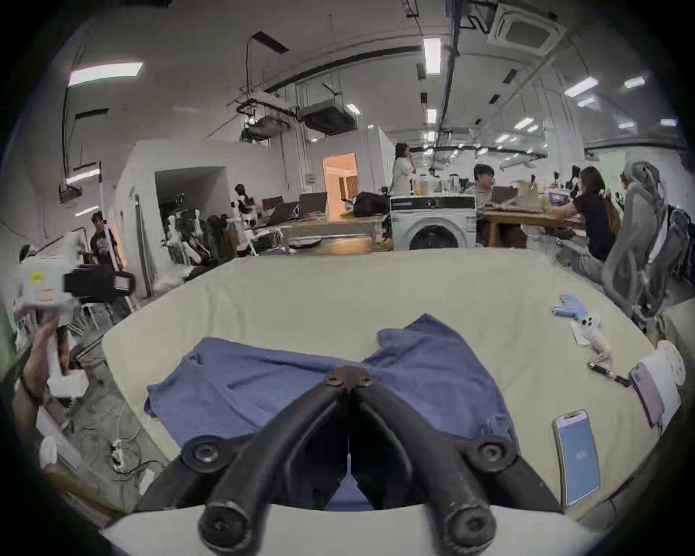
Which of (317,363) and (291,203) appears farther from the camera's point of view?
(291,203)

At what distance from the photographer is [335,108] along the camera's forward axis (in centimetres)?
394.4

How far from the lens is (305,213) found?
1635 mm

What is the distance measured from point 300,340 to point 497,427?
410 mm

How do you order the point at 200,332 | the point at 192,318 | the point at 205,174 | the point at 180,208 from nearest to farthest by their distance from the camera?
the point at 200,332 < the point at 192,318 < the point at 180,208 < the point at 205,174

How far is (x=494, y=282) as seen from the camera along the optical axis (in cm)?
57.0

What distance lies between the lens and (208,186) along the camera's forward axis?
169.08 inches

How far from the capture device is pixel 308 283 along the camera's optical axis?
0.787m

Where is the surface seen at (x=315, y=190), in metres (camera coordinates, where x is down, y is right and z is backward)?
(-2.841, -1.044, -6.201)

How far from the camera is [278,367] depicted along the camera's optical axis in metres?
0.350

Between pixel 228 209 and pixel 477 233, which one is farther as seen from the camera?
pixel 228 209

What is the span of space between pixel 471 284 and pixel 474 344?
0.996 feet

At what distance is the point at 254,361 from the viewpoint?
1.193 feet

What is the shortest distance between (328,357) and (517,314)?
1.532ft

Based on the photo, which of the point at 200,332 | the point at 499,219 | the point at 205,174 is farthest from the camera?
the point at 205,174

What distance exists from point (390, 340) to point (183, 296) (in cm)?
95.7

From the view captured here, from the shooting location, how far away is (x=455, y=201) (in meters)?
1.154

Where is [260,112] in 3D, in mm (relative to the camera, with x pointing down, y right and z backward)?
(-4446, -2342, -4006)

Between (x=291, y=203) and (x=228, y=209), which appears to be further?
(x=228, y=209)

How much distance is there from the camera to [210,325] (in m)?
0.534

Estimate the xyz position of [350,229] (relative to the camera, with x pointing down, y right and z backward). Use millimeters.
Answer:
(-325, 23, -1337)

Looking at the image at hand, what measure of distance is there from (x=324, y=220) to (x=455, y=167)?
303.33 inches

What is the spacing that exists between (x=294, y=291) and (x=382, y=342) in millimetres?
424
